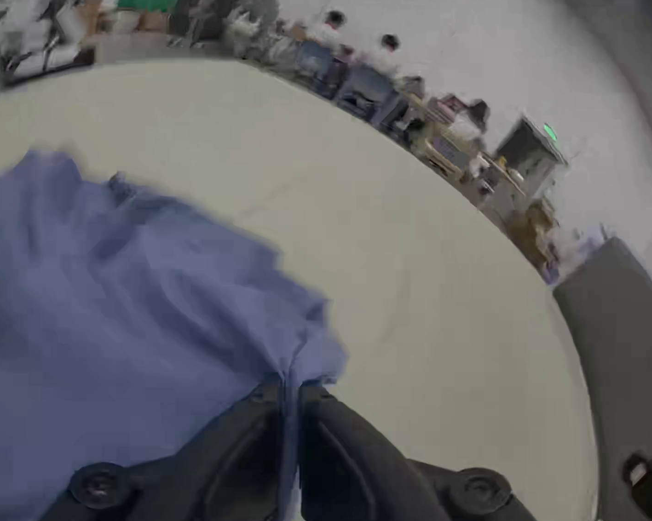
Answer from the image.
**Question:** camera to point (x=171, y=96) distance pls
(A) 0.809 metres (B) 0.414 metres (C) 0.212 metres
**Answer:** B

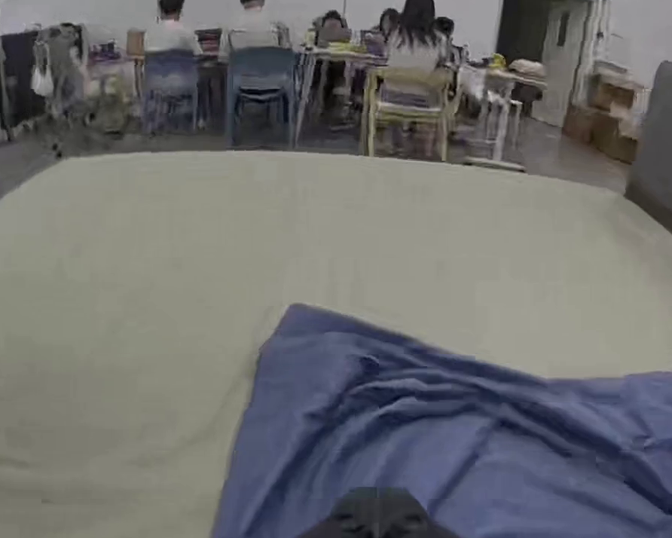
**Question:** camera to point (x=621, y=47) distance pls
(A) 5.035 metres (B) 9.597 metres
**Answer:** A

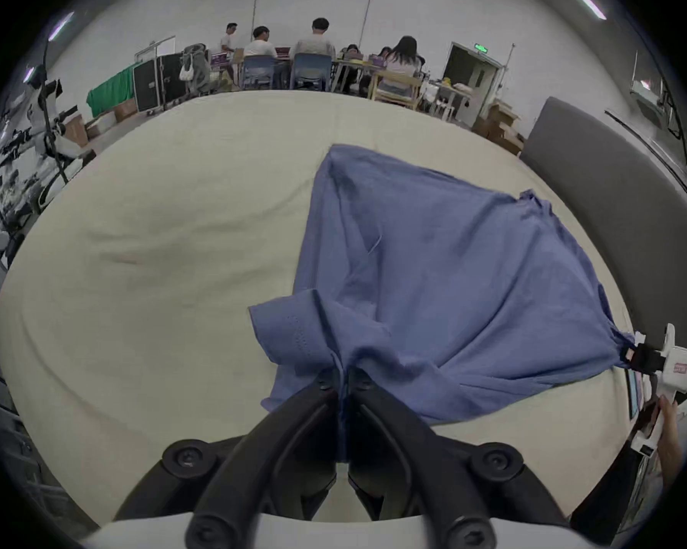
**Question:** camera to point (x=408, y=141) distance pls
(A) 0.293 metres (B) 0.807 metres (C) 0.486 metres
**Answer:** C

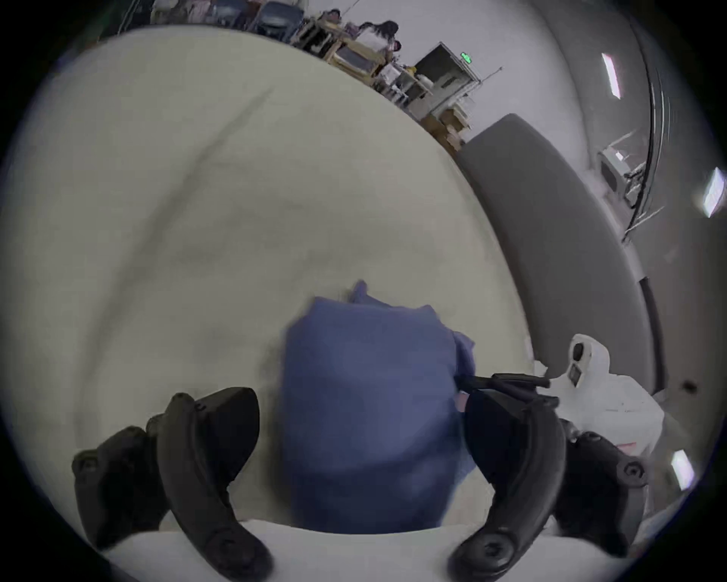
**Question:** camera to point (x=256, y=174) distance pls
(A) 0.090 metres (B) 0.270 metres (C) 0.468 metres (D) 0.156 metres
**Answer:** D

